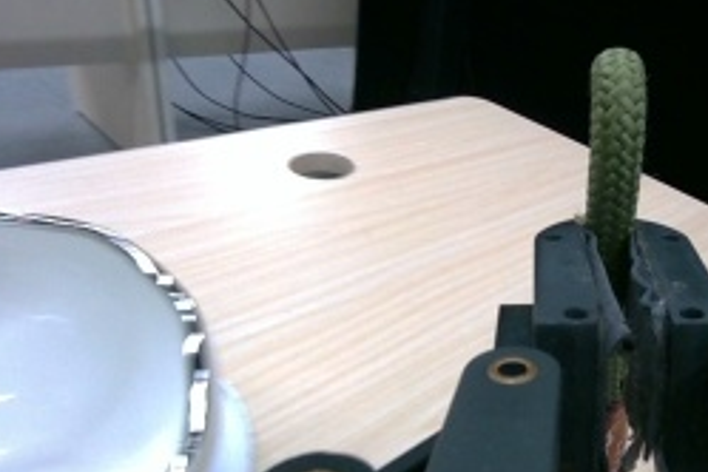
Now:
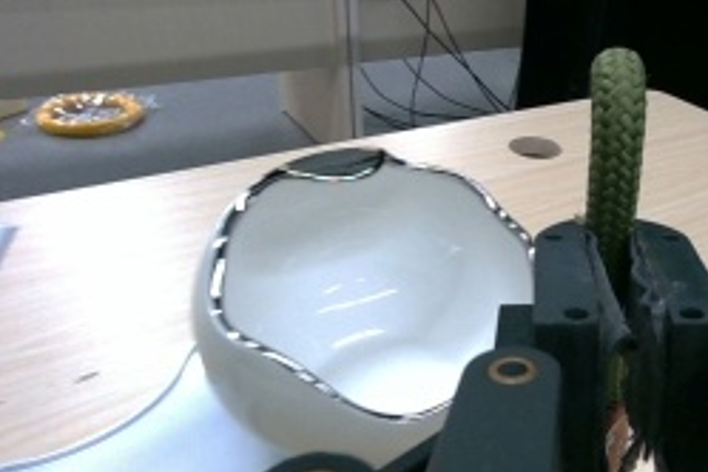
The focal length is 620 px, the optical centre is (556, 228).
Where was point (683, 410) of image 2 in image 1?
on the gripper
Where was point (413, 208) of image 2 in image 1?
[37, 275]
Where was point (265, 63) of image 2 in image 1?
[38, 56]
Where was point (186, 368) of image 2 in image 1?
out of view
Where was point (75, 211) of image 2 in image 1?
out of view
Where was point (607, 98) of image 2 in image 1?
moved
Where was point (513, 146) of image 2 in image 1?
[294, 164]
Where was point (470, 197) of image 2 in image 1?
[123, 257]
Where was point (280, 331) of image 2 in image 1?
out of view
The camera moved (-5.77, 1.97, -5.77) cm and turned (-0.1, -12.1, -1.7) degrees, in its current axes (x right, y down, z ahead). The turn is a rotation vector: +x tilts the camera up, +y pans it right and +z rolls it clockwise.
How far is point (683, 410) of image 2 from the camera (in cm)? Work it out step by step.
Match in image 1: it moves with the camera, so can't triangulate
Depth by eye ≈ 8.0 cm
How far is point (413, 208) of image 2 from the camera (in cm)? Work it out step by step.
Match in image 1: (37, 275)
Lens distortion: too large to triangulate
Depth by eye ≈ 28.8 cm
